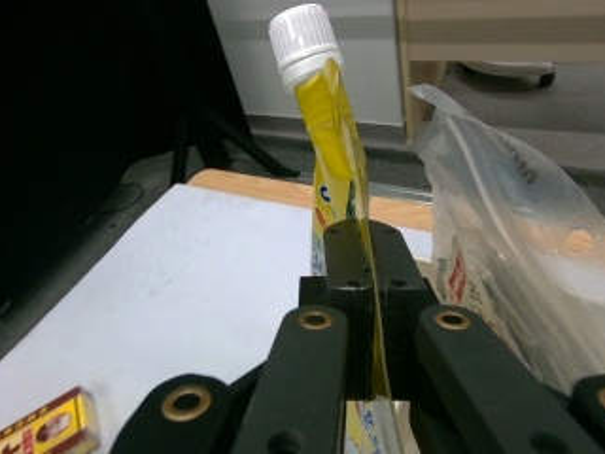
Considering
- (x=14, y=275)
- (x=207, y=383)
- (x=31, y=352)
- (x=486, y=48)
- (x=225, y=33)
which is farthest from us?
(x=225, y=33)

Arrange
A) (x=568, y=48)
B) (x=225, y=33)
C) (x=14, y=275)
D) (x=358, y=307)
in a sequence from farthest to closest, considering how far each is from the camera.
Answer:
(x=225, y=33), (x=14, y=275), (x=568, y=48), (x=358, y=307)

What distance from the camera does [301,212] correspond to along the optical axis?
0.542 metres

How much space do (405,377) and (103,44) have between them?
1.629 meters

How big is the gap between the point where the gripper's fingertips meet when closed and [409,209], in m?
0.430

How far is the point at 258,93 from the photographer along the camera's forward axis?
1.755 meters

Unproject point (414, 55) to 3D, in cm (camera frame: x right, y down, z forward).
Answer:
(38.3, -58.1, 137.1)

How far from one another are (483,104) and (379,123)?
18.04 inches

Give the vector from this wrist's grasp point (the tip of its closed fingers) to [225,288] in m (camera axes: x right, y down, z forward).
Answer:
(-0.102, 0.065, 0.371)

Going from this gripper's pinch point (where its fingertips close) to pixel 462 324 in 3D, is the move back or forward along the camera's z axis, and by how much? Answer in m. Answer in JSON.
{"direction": "back", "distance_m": 0.043}

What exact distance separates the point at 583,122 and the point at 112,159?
1.782 meters

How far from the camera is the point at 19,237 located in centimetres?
140.5

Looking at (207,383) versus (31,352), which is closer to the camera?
(207,383)

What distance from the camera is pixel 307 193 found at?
592 millimetres

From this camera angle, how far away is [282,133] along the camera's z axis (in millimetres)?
1833

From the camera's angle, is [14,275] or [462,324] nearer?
[462,324]

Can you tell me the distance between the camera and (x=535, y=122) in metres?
1.511

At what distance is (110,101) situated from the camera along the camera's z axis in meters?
1.520

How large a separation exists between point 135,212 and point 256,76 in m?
0.747

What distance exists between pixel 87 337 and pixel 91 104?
4.025 feet

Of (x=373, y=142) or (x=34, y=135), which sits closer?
(x=34, y=135)

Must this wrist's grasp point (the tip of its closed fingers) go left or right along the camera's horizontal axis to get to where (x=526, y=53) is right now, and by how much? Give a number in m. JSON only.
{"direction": "right", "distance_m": 0.667}

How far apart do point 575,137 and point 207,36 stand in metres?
1.331

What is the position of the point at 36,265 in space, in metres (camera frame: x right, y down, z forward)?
(-0.934, 0.137, 1.487)

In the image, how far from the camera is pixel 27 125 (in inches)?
51.62

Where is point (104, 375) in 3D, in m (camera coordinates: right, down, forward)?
(-0.207, 0.156, 0.440)

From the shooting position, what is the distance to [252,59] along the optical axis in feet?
5.351
